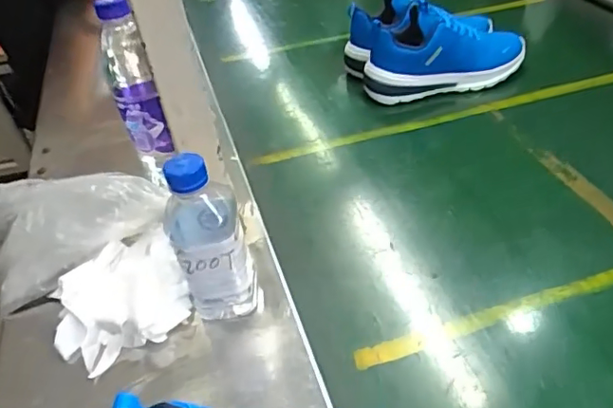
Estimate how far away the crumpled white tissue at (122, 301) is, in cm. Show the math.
Edges: (54, 344), (183, 273)
Actual size: about 14.0 cm
Apparent size = sqrt((183 - 54)^2 + (344 - 273)^2) = 147 px
Focal length: about 550 px
Depth = focal length * actual size / apparent size = 550 * 14.0 / 147 = 52.4 cm
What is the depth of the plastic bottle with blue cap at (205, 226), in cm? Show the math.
Edges: (182, 152), (230, 318)
Actual size: about 15.1 cm
Apparent size = sqrt((230 - 182)^2 + (318 - 152)^2) = 173 px
Depth = focal length * actual size / apparent size = 550 * 15.1 / 173 = 48.0 cm
